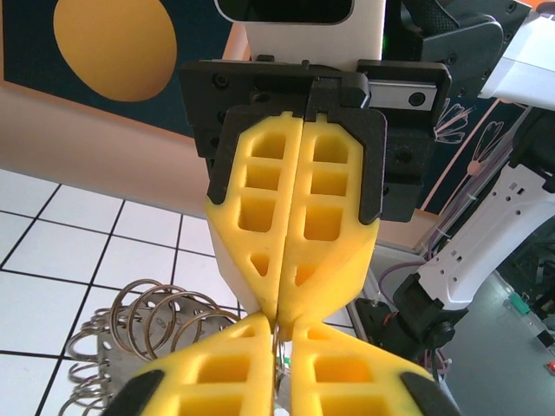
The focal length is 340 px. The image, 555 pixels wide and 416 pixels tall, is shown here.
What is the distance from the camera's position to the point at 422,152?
0.141 meters

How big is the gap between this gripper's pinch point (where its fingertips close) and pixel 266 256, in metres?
0.022

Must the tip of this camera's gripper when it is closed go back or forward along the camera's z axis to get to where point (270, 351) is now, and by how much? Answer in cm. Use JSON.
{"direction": "back", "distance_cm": 2.2}

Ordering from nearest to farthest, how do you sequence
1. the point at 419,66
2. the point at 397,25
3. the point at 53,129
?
the point at 419,66 → the point at 397,25 → the point at 53,129

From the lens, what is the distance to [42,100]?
0.559 metres

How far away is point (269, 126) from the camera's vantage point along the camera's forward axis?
0.112m

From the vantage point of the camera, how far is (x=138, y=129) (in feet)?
1.995

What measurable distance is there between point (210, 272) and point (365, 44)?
46.0 cm

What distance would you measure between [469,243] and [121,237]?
489mm

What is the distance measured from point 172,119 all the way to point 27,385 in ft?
1.439

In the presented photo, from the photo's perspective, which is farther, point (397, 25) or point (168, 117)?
point (168, 117)

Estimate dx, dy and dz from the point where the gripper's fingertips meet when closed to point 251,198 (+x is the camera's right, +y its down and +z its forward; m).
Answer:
(-0.009, -0.038, 0.007)

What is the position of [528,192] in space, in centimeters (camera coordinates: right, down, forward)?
(27.9, -1.9, 37.5)

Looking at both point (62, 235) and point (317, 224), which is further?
point (62, 235)

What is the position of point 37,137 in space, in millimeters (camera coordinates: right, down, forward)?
(-413, -126, 589)

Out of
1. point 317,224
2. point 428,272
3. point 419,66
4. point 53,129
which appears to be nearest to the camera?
point 317,224

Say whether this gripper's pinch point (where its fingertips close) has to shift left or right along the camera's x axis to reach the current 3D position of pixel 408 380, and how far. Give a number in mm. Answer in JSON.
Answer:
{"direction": "right", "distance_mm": 22}

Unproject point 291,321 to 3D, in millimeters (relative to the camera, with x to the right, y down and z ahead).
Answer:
(4, 28, 87)

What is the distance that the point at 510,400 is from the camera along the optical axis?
22.51 inches

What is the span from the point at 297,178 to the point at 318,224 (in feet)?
0.050

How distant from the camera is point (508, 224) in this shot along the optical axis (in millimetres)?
397

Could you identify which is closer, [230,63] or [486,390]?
[230,63]

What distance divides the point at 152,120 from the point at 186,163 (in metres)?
0.098

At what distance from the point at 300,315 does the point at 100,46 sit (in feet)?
1.937

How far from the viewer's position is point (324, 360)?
2.81 inches

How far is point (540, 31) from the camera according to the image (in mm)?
225

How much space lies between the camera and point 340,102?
115 millimetres
